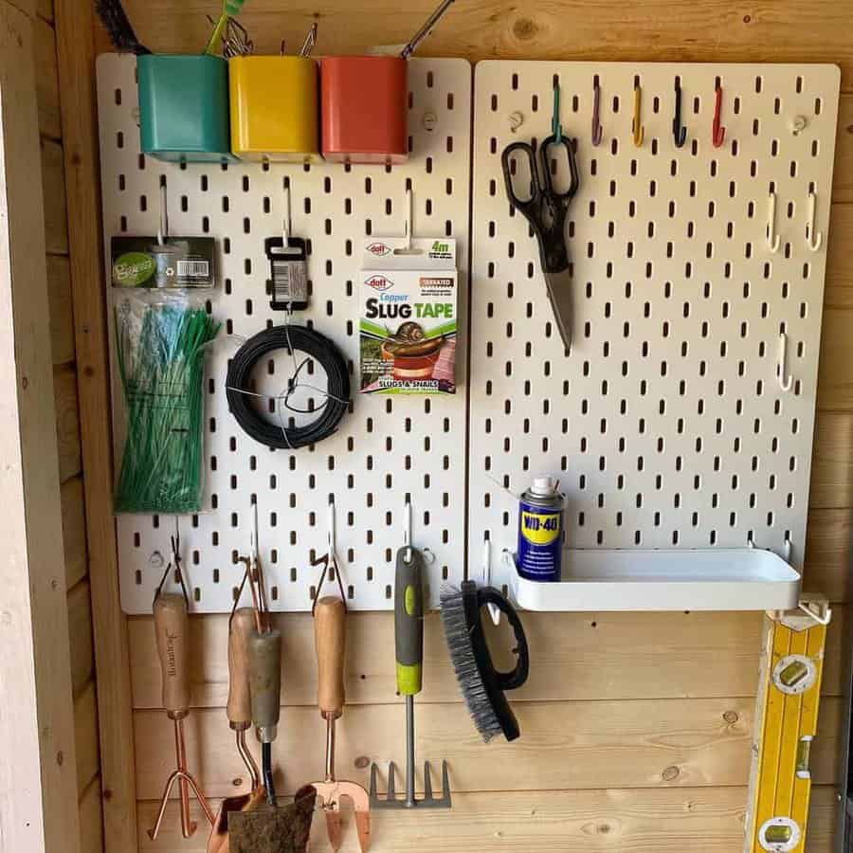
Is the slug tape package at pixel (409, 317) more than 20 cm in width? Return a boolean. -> False
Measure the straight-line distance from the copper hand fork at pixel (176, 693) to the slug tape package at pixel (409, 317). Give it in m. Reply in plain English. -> The direct distance between the copper hand fork at pixel (176, 693) and the slug tape package at pixel (409, 317) works out to 0.45 m.
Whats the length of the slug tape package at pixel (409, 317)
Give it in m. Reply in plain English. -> Along its longest axis, the slug tape package at pixel (409, 317) measures 0.15 m.
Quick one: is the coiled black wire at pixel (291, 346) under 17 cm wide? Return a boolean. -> True
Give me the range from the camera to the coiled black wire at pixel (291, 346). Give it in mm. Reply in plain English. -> In this image, the depth of the coiled black wire at pixel (291, 346) is roughly 1261 mm.
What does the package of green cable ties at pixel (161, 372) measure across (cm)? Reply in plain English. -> The physical width of the package of green cable ties at pixel (161, 372) comes out to 8 cm.
